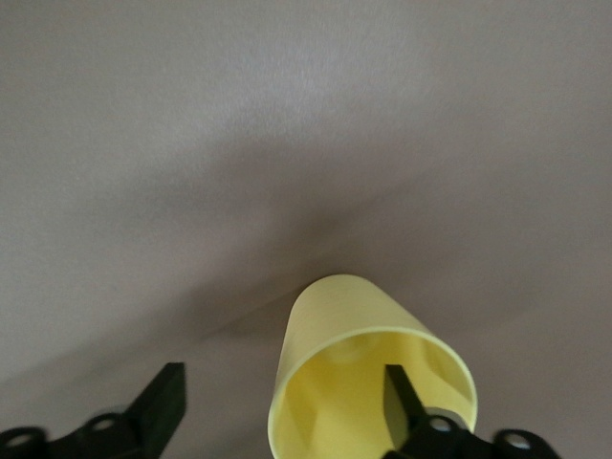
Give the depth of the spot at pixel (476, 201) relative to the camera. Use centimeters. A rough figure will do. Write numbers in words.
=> Twenty centimetres.
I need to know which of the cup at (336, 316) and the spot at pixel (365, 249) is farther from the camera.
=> The spot at pixel (365, 249).
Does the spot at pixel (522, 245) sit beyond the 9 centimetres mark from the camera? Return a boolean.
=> True
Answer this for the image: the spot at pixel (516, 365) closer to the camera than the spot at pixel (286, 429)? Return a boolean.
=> False
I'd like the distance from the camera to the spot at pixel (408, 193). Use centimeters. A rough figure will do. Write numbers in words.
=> Twenty centimetres.
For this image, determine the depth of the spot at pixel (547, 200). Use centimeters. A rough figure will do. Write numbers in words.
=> Twenty-one centimetres.
